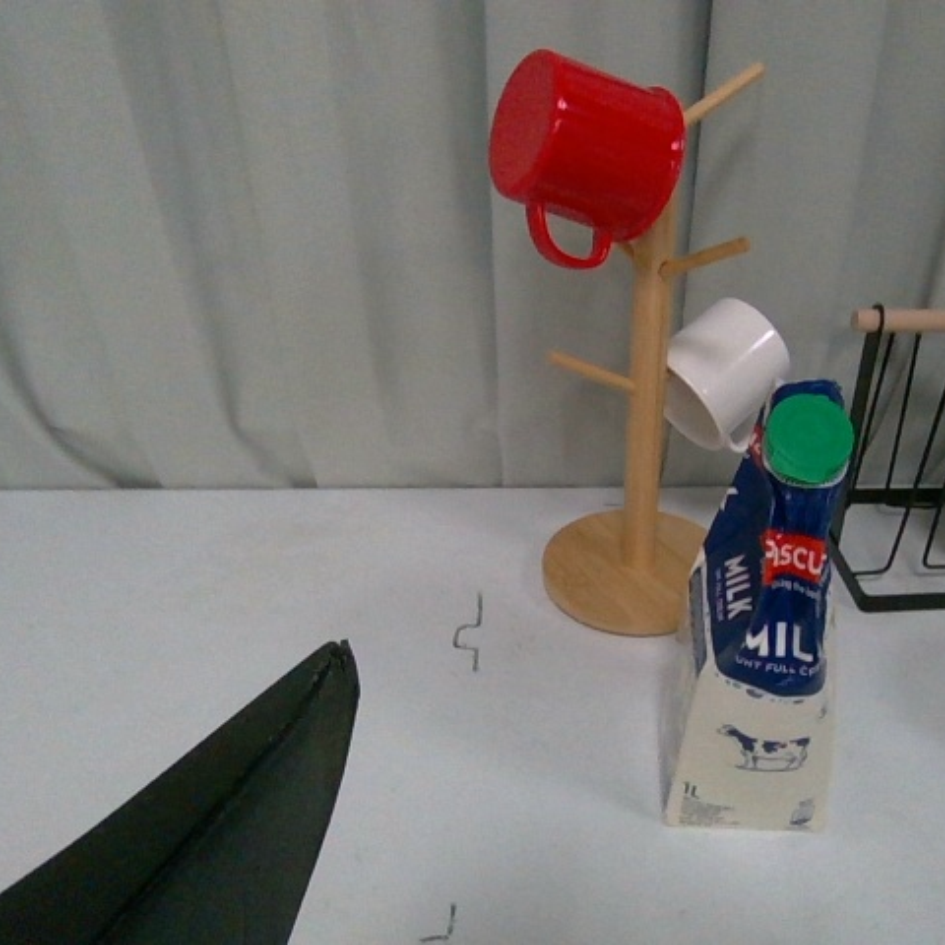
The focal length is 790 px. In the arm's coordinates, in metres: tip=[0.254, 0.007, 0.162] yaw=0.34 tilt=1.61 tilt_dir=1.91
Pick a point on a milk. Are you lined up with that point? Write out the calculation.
Milk: at (760, 650)
Spot straight below the gripper: below the image
Gap right in the image ≈ 0.057 m
Gap up in the image ≈ 0.142 m
Image right, in the arm's axes = (cos(yaw), sin(yaw)) = (cos(0.34), sin(0.34)) = (0.943, 0.333)
Image up, in the arm's axes = (-sin(yaw), cos(yaw)) = (-0.333, 0.943)
Move = gap right * image right + gap up * image up = 0.057 * (0.943, 0.333) + 0.142 * (-0.333, 0.943) = (0.006, 0.153) m
Goal = tip + move = (0.254, 0.007) + (0.006, 0.153) = (0.260, 0.160) m
Distance to move = sqrt(0.006^2 + 0.153^2) = 0.153 m
Lined up (within 0.02 m)? 0.153 >= 0.02, so no
